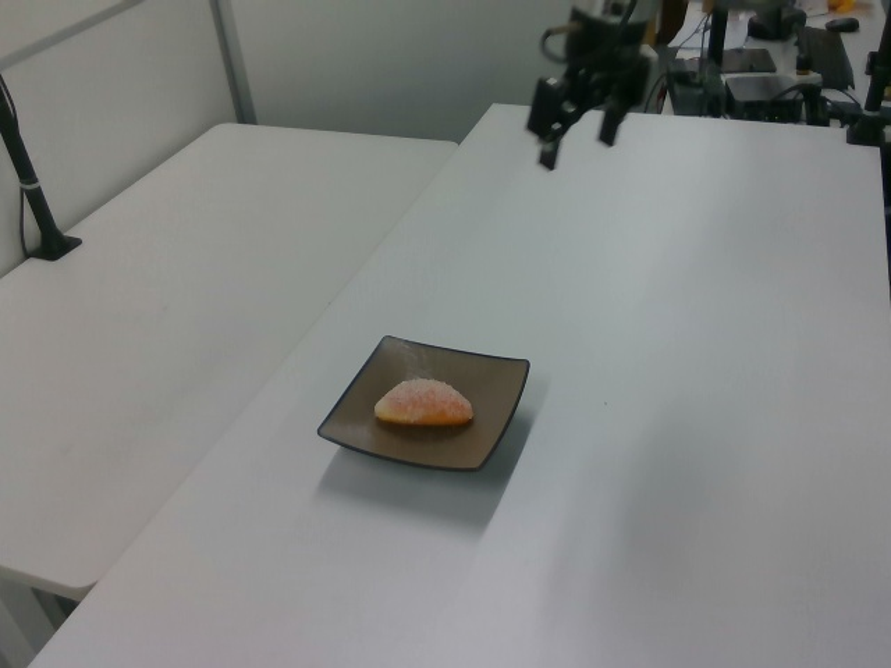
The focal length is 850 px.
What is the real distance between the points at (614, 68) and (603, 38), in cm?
3.5
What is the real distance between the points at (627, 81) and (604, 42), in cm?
12.0
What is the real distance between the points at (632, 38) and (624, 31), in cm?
1.1
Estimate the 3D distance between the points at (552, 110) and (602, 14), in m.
0.101
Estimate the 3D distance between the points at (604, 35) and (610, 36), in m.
0.005
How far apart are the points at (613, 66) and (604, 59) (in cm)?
1.2
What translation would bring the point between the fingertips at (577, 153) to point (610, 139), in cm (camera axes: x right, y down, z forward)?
3.9, -1.8, 1.1
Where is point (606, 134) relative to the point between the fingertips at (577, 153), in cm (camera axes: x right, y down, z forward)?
3.5, -2.5, 1.3
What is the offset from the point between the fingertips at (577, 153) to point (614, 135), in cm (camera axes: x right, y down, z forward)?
4.2, -2.1, 0.5
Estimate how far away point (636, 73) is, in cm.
89.7
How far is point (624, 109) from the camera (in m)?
0.920
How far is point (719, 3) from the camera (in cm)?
70.5
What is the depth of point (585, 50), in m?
0.820
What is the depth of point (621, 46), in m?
0.810
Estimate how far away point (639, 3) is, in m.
0.775
